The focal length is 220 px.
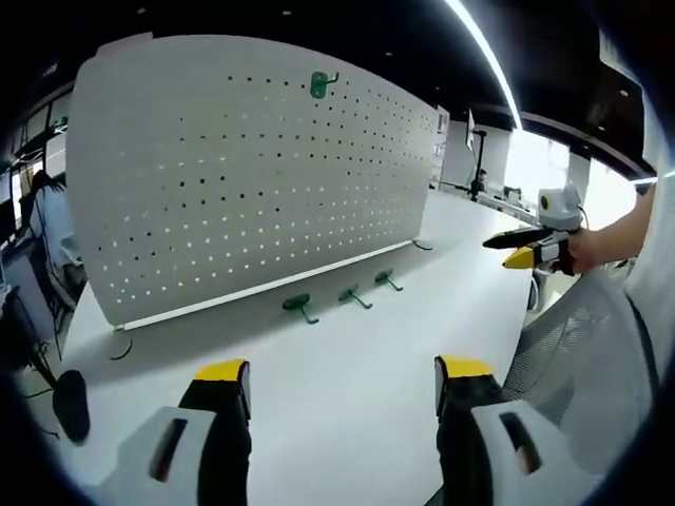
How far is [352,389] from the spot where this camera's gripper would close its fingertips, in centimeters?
12.1

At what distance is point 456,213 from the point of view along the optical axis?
42.30 inches

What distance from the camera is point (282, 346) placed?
250mm

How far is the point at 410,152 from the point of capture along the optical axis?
1.440 feet

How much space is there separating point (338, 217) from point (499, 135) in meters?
5.906

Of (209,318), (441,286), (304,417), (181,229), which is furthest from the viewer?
(441,286)

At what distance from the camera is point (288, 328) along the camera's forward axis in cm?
27.8

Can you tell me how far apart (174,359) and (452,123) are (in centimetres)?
606.1

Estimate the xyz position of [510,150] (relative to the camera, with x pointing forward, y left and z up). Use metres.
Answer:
(3.626, -4.013, 2.530)

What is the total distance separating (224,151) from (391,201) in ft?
1.157

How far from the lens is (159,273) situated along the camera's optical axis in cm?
21.8

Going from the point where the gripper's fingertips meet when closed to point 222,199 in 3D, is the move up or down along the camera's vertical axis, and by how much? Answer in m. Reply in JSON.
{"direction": "up", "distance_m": 0.123}

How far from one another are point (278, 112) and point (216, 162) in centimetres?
10.3

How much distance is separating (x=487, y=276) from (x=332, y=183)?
42.5 cm

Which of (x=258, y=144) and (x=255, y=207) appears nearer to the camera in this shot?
(x=258, y=144)

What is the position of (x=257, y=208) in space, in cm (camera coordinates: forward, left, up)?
(28.2, 11.1, 6.7)

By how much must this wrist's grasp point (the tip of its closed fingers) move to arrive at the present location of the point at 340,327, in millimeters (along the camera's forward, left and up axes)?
(166, -2, -43)

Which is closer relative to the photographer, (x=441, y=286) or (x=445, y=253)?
(x=441, y=286)

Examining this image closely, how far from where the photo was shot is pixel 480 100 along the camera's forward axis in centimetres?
306.6

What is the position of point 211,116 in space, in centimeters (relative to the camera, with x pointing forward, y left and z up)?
(18.6, 14.8, 16.3)

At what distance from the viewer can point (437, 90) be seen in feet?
10.707

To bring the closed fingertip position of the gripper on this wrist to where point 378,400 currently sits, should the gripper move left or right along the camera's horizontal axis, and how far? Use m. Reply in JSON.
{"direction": "right", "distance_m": 0.042}

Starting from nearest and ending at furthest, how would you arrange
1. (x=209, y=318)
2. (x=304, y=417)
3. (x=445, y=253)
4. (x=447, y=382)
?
(x=447, y=382)
(x=304, y=417)
(x=209, y=318)
(x=445, y=253)

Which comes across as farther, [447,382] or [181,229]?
[181,229]

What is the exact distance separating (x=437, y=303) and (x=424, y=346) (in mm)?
113

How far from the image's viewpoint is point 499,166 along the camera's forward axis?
12.988 feet

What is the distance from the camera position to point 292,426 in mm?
160
